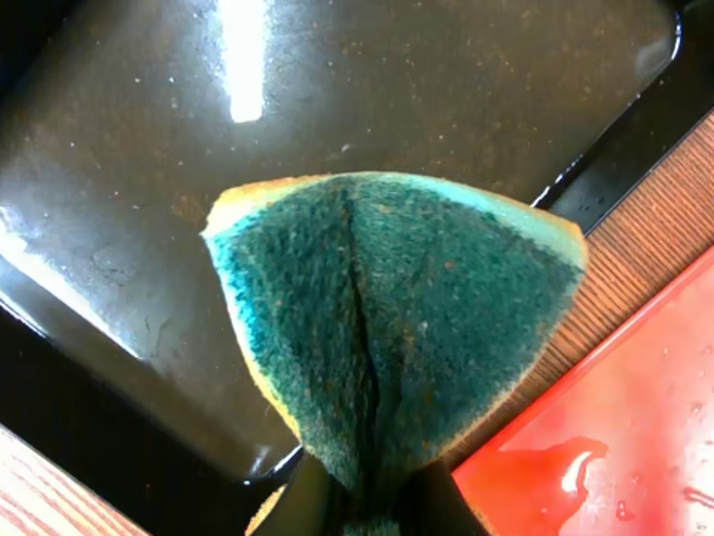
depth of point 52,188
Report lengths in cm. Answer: 19 cm
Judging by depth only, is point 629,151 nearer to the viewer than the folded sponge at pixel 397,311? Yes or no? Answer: no
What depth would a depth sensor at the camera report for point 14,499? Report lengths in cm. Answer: 21 cm
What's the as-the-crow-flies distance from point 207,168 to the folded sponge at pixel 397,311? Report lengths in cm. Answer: 14 cm
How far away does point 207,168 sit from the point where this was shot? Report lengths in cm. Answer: 18 cm
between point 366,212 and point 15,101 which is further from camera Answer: point 15,101
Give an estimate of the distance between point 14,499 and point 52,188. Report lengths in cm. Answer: 14 cm
